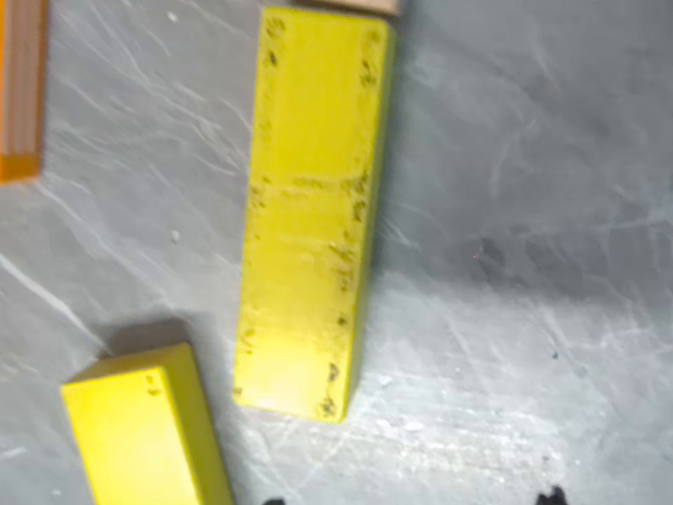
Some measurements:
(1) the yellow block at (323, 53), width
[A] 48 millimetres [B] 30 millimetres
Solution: B
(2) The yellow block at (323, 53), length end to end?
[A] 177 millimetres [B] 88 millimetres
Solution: B
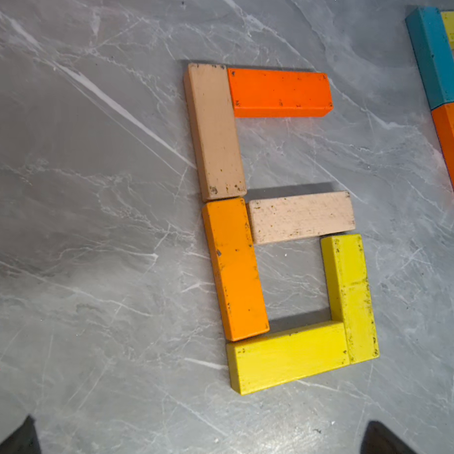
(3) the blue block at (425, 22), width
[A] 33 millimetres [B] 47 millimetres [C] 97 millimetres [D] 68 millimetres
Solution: A
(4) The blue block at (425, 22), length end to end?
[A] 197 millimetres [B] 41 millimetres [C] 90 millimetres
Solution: C
